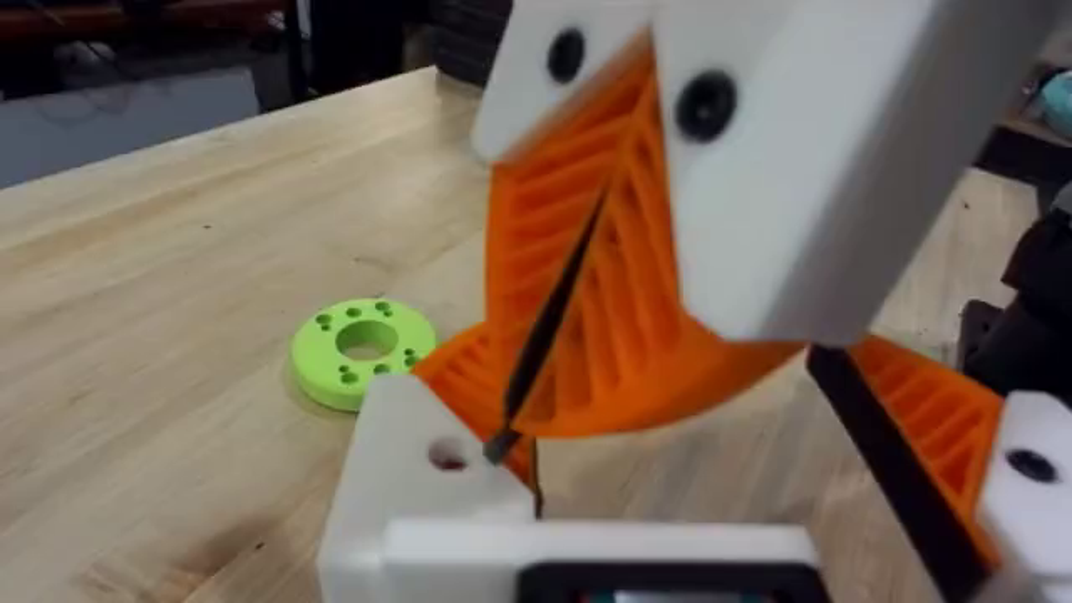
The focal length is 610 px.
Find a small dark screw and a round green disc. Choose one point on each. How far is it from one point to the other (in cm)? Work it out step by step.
Small dark screw: pixel (706, 108), depth ≈ 10.5 cm
Round green disc: pixel (365, 337), depth ≈ 40.4 cm
Gap in the image plane ≈ 15.0 cm
Depth gap = 40.4 − 10.5 = 29.9 cm
Distance = √(gap in the image plane² + depth gap²) = √(15.0² + 29.9²) = 33.5 cm
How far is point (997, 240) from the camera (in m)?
0.671
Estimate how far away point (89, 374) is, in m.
0.360
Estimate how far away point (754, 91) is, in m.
0.098
